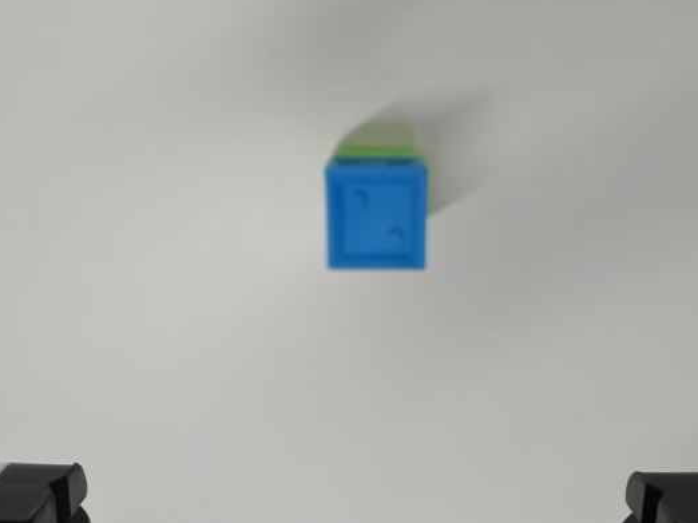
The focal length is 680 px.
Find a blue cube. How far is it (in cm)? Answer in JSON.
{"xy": [376, 194], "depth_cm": 35.6}
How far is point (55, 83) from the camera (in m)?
0.438
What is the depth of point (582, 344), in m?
0.490
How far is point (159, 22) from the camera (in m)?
0.426
